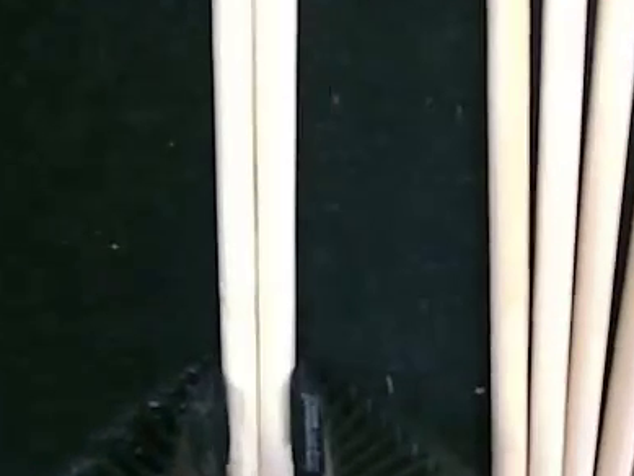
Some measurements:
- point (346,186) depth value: 12.0 centimeters
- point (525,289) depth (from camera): 12.5 centimeters
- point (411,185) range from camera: 12.1 centimeters
